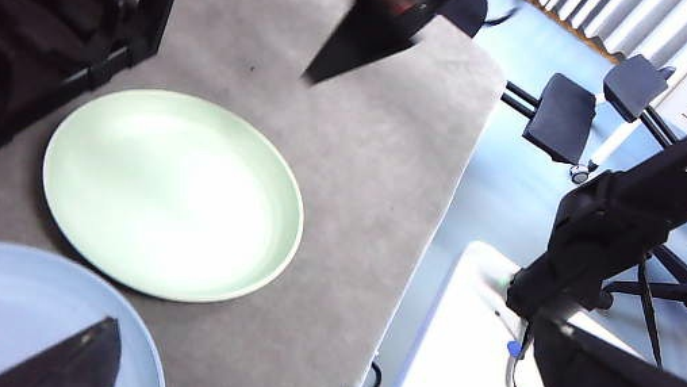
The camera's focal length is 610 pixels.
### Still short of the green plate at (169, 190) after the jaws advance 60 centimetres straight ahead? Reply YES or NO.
NO

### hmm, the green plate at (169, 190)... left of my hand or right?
left

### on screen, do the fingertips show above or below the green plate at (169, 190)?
below

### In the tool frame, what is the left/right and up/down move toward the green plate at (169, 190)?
12.8 centimetres to the left and 8.6 centimetres down

